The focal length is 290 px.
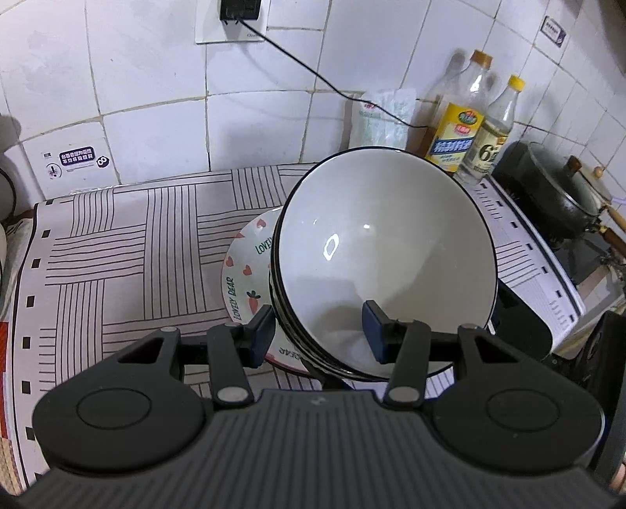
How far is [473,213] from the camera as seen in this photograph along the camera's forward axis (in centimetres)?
16.2

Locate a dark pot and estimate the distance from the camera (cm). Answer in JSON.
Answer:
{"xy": [559, 195], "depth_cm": 45.6}

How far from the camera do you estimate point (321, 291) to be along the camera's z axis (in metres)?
0.168

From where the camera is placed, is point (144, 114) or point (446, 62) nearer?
point (144, 114)

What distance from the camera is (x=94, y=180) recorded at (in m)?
0.345

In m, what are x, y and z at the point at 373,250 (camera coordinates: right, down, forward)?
(0.037, 0.005, 0.190)

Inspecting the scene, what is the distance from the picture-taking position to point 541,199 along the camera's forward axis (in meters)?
0.500

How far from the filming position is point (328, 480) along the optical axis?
0.123 feet

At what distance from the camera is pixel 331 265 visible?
17.9 centimetres

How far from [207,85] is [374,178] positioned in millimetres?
278

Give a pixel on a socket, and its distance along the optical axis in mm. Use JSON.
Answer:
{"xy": [238, 12], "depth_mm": 201}

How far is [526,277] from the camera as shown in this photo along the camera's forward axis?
0.405 metres

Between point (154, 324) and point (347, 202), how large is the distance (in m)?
0.237

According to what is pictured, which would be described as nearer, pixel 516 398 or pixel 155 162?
pixel 516 398

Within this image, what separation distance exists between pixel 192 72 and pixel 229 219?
0.656ft

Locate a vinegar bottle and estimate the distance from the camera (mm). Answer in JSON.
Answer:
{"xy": [490, 132], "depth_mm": 448}

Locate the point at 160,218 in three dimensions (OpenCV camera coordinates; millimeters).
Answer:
(-207, -32, 349)

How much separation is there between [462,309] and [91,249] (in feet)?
1.330

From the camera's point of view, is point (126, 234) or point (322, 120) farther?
point (322, 120)

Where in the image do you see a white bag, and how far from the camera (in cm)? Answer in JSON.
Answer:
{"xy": [381, 117], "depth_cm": 40.2}

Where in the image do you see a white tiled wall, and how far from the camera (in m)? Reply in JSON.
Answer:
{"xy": [156, 78], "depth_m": 0.281}

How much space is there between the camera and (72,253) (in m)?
0.287

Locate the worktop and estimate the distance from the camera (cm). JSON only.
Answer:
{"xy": [117, 243], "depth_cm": 31.4}
